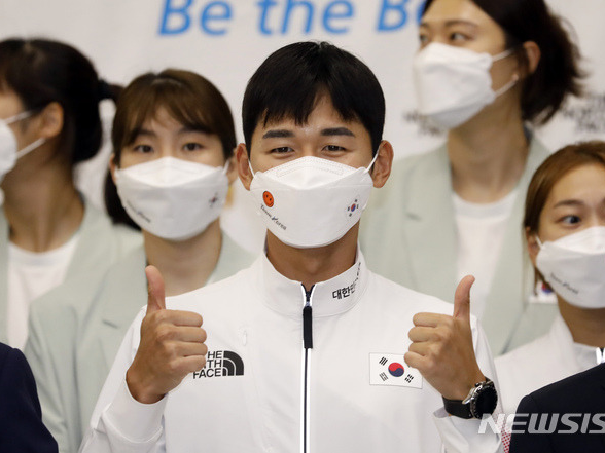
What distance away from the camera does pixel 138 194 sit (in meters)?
6.35

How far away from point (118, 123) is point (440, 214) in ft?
4.40

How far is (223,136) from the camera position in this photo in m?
6.43

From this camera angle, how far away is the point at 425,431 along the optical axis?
4.39 metres

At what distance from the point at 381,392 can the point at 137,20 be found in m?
3.58

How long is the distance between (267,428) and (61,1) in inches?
147

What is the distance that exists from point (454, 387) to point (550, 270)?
6.50 feet

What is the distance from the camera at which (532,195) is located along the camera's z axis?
617cm

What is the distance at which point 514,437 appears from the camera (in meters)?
3.94

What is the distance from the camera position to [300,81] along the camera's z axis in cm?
459

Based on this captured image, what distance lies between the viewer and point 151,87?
6477mm

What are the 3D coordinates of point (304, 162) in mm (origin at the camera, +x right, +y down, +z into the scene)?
(3, -140, 4535)

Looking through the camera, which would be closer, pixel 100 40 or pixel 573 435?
pixel 573 435

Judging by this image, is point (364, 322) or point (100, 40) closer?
point (364, 322)

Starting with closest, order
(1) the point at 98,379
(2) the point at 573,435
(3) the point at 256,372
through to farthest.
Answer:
1. (2) the point at 573,435
2. (3) the point at 256,372
3. (1) the point at 98,379

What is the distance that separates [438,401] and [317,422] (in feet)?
0.90

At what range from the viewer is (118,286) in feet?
22.0

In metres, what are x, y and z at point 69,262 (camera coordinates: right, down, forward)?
(-0.83, 0.13, 7.36)

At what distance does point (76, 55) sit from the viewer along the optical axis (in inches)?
299

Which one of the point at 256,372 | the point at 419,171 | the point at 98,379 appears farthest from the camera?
the point at 419,171

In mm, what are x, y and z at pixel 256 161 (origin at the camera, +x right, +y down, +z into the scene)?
(-103, -145, 4637)

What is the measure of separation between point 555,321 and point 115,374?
6.61 ft
